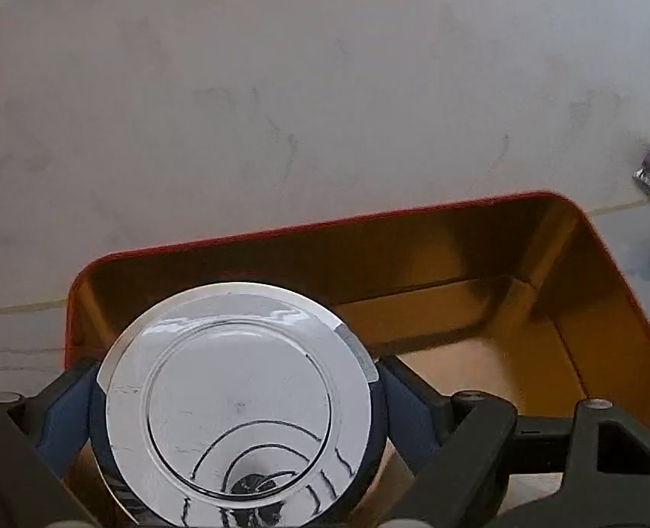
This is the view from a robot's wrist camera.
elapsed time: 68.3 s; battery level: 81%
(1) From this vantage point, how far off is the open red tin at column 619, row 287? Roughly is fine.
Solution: The camera is 18 centimetres from the open red tin at column 619, row 287.
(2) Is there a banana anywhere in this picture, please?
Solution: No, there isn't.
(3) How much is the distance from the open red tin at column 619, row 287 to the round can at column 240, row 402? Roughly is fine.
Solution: Around 13 centimetres, point to point.
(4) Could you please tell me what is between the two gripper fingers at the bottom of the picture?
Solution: It is a round object with a shiny, silvery-white circular top, like a can or a lidded container.
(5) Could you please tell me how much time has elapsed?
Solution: 68.3 seconds.
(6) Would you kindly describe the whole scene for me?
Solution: A dark gripper is holding a round, shiny-topped object over an open rectangular container with a golden inside and a red rim. The container rests on a pale, slightly marked surface with thin lines running across it. A small part of a shiny item shows at the right edge.
